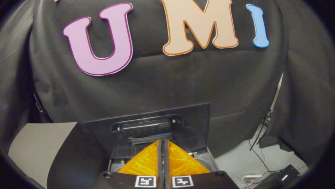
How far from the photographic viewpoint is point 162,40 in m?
0.375

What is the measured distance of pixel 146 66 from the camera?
0.432 metres

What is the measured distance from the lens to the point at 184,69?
1.486ft

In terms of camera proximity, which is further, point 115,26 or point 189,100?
point 189,100

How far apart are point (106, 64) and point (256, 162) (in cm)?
146.6

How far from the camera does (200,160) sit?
0.340 m

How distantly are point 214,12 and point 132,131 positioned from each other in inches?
20.39

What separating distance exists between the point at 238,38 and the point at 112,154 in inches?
28.52

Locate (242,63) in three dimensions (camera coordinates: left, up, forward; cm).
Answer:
(-34.0, 16.0, 46.5)

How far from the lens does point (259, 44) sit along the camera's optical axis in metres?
0.413

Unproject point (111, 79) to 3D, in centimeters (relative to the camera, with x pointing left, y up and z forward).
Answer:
(21.9, 6.7, 44.4)

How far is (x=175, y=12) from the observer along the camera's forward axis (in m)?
0.316

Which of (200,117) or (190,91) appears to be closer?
(200,117)

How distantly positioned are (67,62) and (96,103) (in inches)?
10.03

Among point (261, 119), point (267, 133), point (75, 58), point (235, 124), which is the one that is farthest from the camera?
point (267, 133)

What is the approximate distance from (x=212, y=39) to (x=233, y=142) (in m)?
0.840

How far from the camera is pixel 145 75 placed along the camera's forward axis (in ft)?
1.475

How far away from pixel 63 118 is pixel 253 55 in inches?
41.85

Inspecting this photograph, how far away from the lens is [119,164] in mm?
352

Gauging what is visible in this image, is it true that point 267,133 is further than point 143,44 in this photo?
Yes

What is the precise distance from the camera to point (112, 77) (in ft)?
1.444

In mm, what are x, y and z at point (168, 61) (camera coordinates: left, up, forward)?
(-2, 136, 430)

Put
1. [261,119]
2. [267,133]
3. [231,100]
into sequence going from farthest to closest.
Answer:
[267,133] → [261,119] → [231,100]
